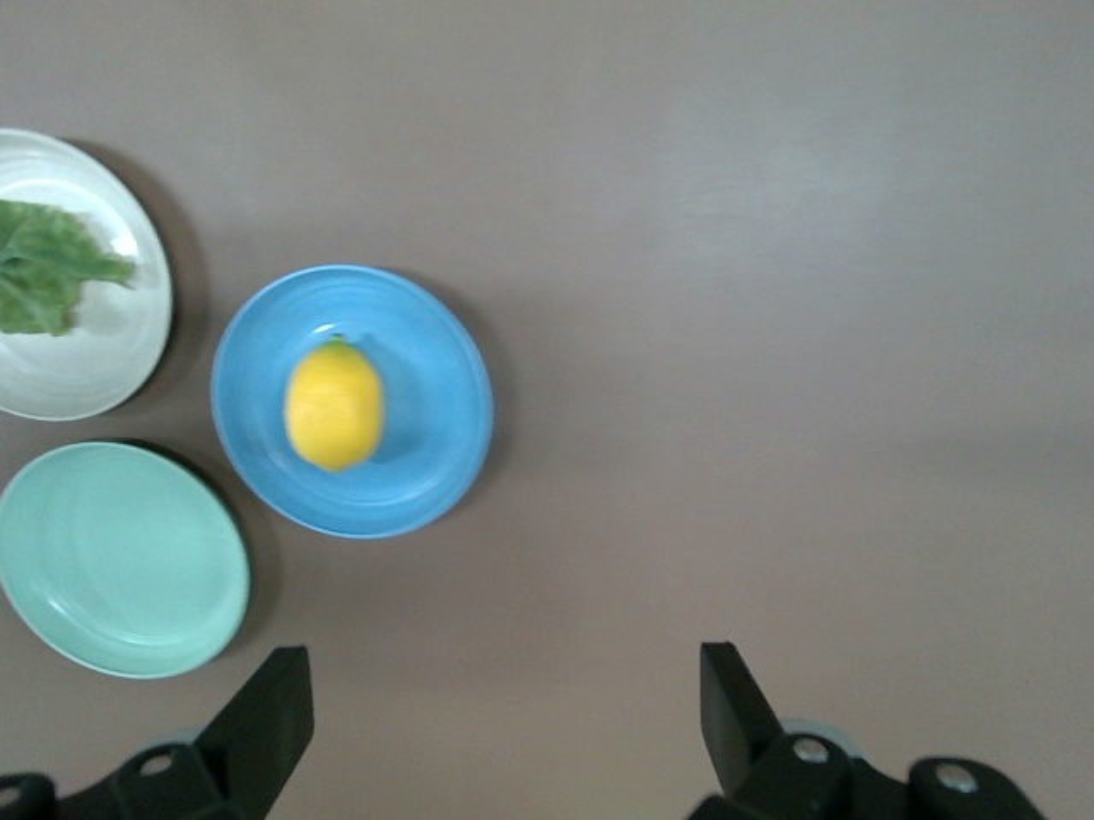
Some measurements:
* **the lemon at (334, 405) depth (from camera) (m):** 0.431
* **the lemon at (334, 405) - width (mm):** 69
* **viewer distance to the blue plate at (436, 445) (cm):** 48.6
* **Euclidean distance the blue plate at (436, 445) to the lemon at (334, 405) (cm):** 8.5
